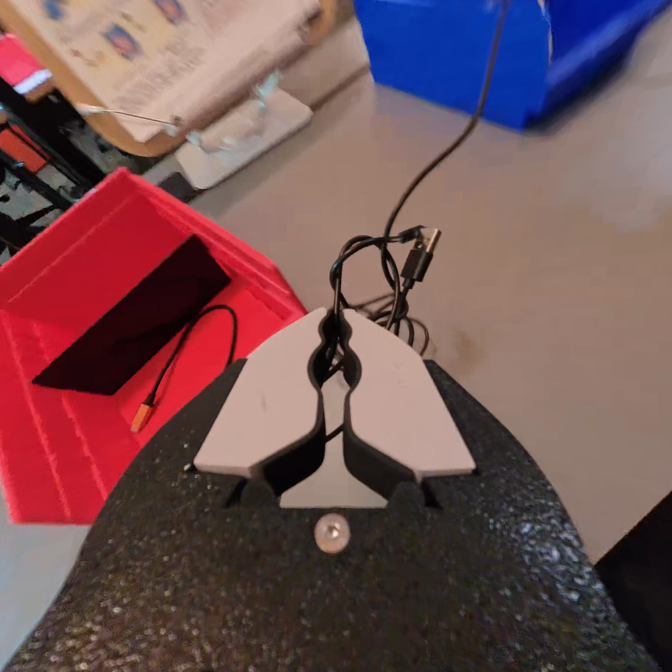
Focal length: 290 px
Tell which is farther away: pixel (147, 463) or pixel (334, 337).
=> pixel (334, 337)
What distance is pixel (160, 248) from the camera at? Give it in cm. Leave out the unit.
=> 38.5
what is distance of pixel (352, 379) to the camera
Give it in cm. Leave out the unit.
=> 9.8
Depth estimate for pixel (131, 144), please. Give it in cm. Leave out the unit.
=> 33.7
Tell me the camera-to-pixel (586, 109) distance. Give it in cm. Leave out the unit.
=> 31.7
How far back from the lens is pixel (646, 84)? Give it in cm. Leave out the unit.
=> 30.9
